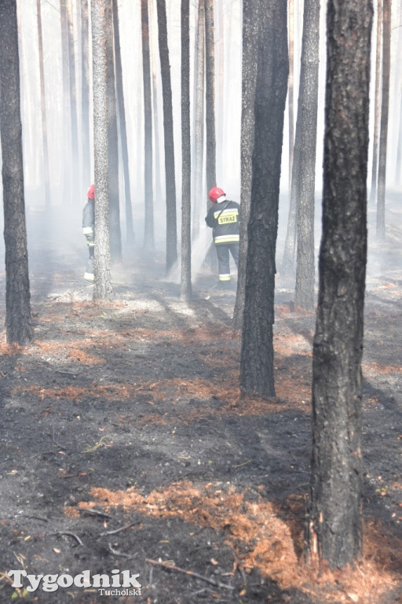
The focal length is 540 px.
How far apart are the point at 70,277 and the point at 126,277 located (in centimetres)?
162

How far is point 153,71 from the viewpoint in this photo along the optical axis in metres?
29.1

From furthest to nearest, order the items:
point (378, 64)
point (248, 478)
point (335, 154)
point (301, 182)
1. point (378, 64)
2. point (301, 182)
3. point (248, 478)
4. point (335, 154)

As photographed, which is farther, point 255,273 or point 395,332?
point 395,332

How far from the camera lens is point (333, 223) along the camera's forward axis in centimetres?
313

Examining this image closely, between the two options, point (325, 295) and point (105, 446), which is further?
point (105, 446)

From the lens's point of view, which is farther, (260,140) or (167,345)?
(167,345)

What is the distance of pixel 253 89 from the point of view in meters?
8.92

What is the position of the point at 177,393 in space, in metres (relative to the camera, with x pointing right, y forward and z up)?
(-0.30, 6.75, -1.14)

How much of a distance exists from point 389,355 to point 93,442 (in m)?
5.03

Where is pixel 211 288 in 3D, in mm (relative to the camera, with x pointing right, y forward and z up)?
(275, 14055, 357)

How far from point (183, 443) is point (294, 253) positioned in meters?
12.4

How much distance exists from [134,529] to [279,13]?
6019 mm

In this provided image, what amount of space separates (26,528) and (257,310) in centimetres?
363

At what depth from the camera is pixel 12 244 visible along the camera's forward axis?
8.21m

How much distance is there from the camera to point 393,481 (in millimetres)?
4496

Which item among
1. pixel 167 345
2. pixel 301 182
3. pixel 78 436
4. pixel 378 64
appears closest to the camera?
pixel 78 436

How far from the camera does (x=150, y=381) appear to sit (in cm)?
720

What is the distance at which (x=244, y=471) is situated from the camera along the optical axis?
15.4ft

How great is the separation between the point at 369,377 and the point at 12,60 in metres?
6.86

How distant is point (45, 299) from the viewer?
12344 millimetres

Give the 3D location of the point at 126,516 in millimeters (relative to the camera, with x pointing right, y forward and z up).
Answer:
(-551, 3979, -1573)

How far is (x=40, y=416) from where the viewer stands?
5969 millimetres
